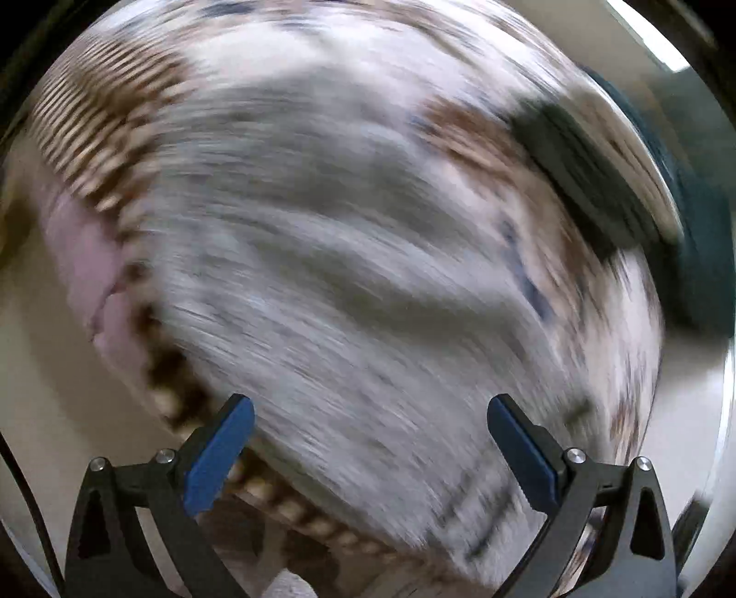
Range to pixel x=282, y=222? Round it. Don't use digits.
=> sixteen centimetres
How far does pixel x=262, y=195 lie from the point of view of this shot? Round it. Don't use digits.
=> sixteen centimetres
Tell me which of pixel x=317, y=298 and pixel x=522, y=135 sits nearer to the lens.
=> pixel x=317, y=298
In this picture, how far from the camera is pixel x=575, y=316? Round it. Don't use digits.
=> thirty-four centimetres
